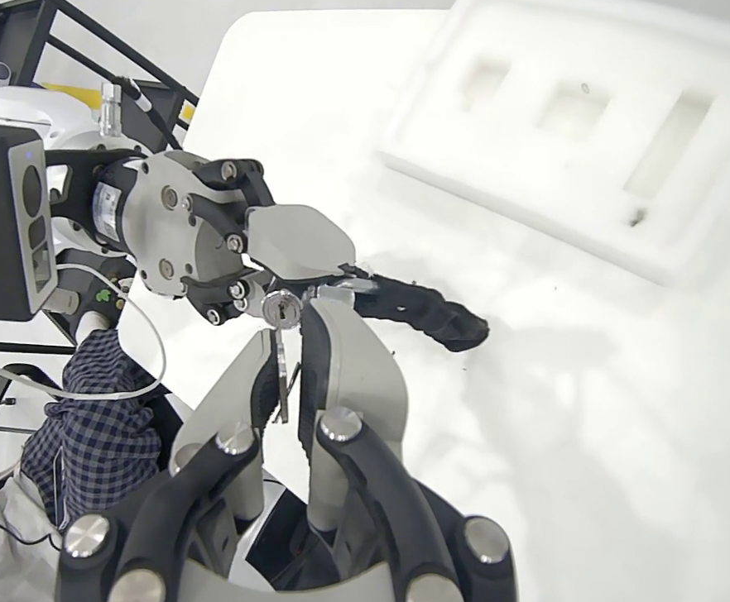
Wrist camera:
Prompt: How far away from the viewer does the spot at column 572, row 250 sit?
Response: 40.1 centimetres

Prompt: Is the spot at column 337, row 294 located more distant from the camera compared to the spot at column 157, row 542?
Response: yes

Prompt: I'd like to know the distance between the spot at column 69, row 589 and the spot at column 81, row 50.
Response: 279.5 centimetres

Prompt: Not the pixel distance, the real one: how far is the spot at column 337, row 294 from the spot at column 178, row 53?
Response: 195.5 centimetres

